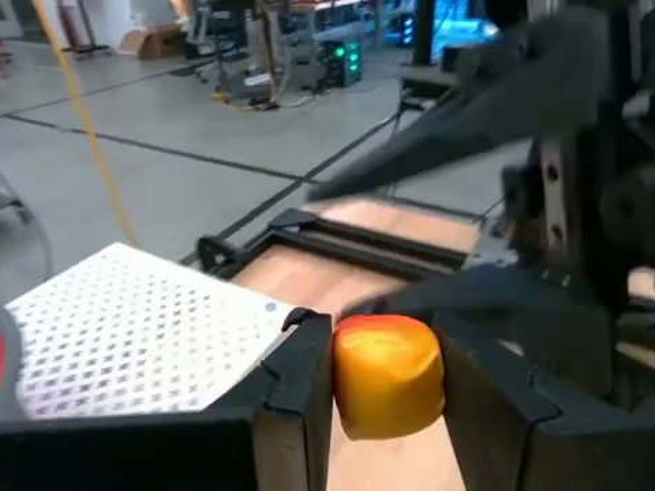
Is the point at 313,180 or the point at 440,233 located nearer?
the point at 440,233

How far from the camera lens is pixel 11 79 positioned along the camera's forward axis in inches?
217.58

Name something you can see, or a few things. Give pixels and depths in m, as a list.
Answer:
- small orange fruit [385, 375]: 0.090 m

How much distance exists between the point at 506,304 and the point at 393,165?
0.178 ft

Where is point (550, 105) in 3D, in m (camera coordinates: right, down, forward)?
(0.057, -0.036, 0.111)

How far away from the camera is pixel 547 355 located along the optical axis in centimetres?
12.9

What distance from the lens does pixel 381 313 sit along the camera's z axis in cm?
13.7

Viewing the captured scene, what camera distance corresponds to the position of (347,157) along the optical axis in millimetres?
3197

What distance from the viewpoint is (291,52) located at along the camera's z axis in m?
4.646

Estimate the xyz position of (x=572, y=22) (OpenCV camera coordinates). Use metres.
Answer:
(0.060, -0.055, 0.106)

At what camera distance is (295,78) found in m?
4.756

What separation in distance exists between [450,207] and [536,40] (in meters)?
2.551

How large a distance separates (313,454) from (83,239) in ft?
8.883

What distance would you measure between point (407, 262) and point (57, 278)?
1.312 ft

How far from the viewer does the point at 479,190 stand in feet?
8.978

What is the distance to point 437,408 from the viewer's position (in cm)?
9.4

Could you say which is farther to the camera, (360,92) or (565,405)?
(360,92)
